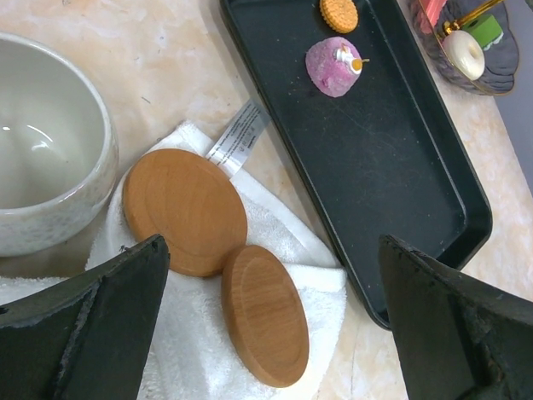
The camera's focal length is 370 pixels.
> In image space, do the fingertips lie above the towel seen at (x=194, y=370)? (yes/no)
Yes
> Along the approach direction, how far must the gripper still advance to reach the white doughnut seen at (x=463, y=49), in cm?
~36 cm
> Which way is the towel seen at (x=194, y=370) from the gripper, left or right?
Left
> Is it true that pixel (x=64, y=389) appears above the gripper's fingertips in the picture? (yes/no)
No
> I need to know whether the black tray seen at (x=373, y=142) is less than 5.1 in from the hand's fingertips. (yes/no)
No
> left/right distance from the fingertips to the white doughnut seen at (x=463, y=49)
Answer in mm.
243 mm to the right
